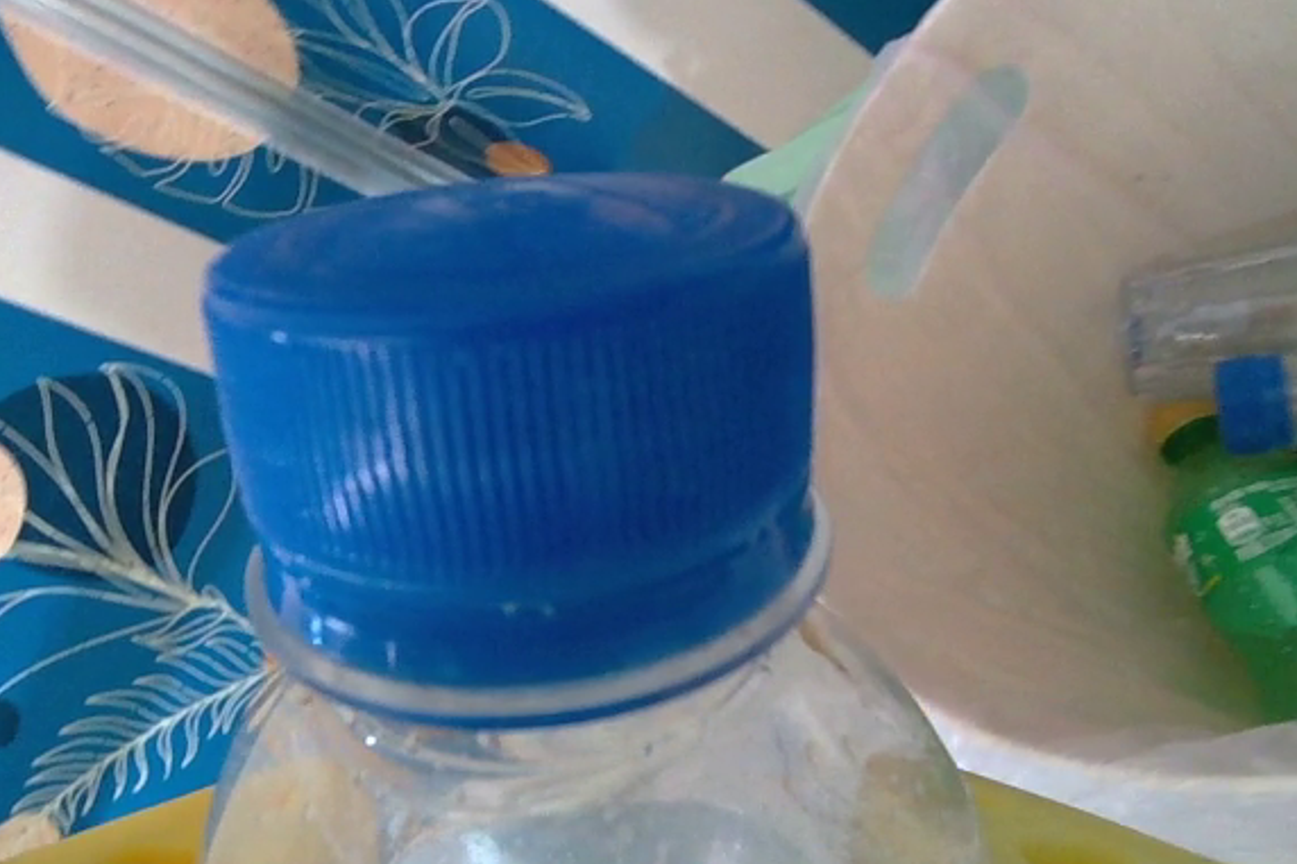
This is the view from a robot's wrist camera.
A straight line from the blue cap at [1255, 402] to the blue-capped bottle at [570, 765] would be 31 cm long.
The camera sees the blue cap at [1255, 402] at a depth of 28 cm.
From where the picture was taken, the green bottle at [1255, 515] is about 32 cm away.
